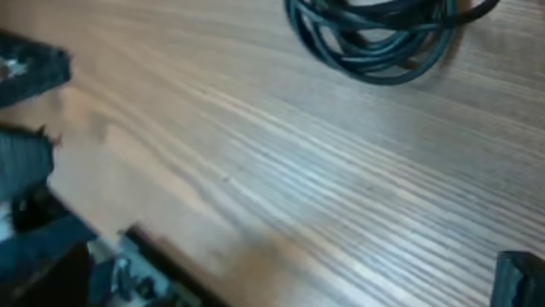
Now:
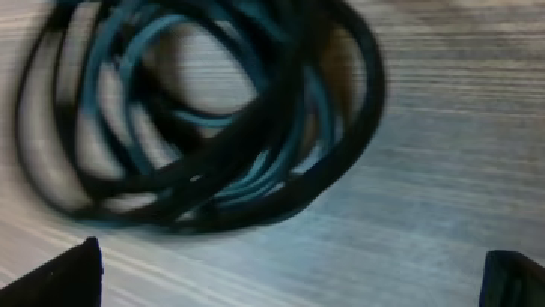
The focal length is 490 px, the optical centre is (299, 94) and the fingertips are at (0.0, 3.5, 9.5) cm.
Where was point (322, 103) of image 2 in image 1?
[448, 14]
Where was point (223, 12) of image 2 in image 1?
out of view
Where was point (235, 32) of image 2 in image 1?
out of view
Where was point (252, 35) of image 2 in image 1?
out of view
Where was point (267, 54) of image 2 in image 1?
out of view
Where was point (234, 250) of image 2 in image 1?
[345, 109]
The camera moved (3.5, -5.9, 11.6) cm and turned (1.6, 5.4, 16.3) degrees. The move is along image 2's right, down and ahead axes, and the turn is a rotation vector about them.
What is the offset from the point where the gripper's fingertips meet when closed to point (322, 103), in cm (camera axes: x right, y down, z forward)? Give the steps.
Match in image 1: (448, 14)
Lens distortion: small
Corrected for the turn = (448, 14) rotated by (-1.6, -5.4, -16.3) degrees = (373, -2)
Shift in y = -2 - 103 = -105 px
Pixels from centre = -2 - 94 = -96 px
Depth = (focal length * move down - pixels from centre * move ahead) / shift = (490 * (-5.9) - (-96) * 11.6) / (-105) = (-2891 - (-1113.6)) / (-105) = -1777.4 / (-105) = 16.9 cm
Right of the camera = (x - centre x) * depth / focal length = (322 - 299) * 16.9 / 490 = 0.8 cm
Down from the camera = (y - centre y) * depth / focal length = (103 - 94) * 16.9 / 490 = 0.3 cm
From the fingertips = (right, down, depth) - fingertips = (0.8, 0.3, 16.9) - (0.0, 3.5, 9.5) = (0.8, -3.2, 7.4) cm
Between the fingers? no
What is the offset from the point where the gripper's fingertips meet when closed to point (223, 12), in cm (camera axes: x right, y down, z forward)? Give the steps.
Match in image 1: out of view, so can't triangulate
Depth ≈ 16.0 cm
Right of the camera = (x - centre x) * depth / focal length = (223 - 299) * 16.0 / 490 = -2.5 cm
Down from the camera = (y - centre y) * depth / focal length = (12 - 94) * 16.0 / 490 = -2.7 cm
From the fingertips = (right, down, depth) - fingertips = (-2.5, -2.7, 16.0) - (0.0, 3.5, 9.5) = (-2.5, -6.2, 6.5) cm
Between the fingers? no
